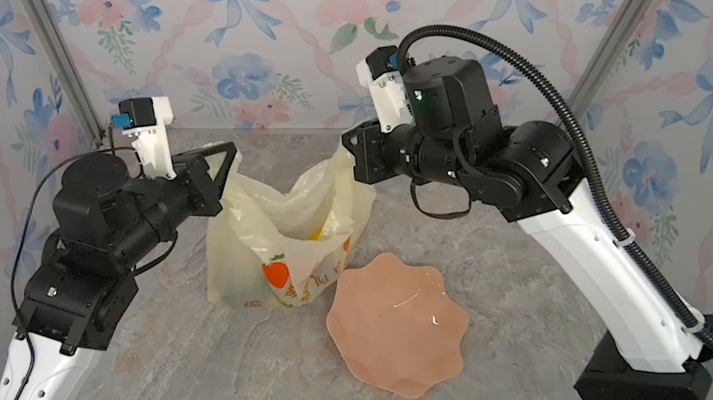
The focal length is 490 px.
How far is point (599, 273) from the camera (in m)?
0.42
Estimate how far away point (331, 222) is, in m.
0.76
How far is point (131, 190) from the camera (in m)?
0.45
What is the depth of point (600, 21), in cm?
105.1
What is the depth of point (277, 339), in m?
0.90
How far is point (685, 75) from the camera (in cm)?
89.2
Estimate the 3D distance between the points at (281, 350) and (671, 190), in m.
0.79
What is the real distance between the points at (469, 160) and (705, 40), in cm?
71.8
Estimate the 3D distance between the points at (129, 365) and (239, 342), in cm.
19.8
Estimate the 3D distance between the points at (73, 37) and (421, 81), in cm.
90.1
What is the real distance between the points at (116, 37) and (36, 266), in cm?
51.9
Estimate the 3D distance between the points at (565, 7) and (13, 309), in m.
1.11
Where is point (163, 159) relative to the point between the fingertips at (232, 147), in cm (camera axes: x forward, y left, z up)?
-8.7, 6.3, -1.9
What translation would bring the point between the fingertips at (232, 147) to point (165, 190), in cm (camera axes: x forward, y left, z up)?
-9.0, 5.9, -5.3
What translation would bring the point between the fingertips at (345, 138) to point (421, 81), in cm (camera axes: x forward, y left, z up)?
-20.4, -5.1, 3.4
